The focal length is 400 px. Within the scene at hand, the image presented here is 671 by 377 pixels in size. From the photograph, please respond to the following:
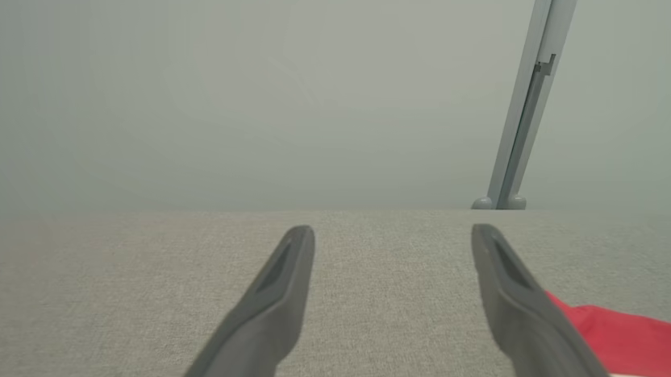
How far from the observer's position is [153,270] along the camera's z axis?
302 millimetres

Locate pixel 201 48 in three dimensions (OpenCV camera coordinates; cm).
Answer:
(-18.1, -19.3, 58.0)

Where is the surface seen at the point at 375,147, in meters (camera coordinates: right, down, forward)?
(0.068, -0.069, 0.661)

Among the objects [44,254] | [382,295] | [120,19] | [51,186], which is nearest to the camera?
[382,295]

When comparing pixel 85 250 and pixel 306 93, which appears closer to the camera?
pixel 85 250

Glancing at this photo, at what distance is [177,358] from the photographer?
0.223m

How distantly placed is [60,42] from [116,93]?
85 mm

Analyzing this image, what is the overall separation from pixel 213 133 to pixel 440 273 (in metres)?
0.452

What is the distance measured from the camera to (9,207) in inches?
25.68

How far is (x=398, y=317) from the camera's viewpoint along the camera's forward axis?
0.815ft

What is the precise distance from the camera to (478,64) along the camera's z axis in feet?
2.017

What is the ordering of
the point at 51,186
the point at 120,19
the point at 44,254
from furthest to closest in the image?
the point at 51,186 → the point at 120,19 → the point at 44,254

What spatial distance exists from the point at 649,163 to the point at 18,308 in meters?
0.960

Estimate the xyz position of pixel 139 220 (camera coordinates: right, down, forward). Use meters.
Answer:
(-0.173, 0.029, 0.380)

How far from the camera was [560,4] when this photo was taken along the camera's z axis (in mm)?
589

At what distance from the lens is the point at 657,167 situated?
2.355ft

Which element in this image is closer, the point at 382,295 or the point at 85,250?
the point at 382,295

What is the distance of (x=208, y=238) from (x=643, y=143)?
0.806 metres

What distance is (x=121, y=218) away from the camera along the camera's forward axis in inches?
15.13

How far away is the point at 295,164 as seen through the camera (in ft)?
2.173

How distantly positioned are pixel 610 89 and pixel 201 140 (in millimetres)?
705

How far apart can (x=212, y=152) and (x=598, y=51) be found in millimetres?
664

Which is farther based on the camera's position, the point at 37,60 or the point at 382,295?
the point at 37,60
